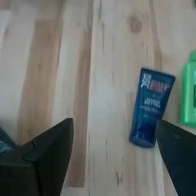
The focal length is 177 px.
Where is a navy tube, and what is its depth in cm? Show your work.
Location: (151, 106)
Endpoints: (134, 105), (164, 113)
Apparent size = √((164 - 134)² + (113 - 105)²) = 31 px
True size ≈ 3.4 cm
Depth = focal length · true size / apparent size = 177 · 3.4 / 31 = 19.4 cm
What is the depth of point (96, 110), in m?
0.223
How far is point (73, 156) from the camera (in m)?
0.205
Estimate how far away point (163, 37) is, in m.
0.259
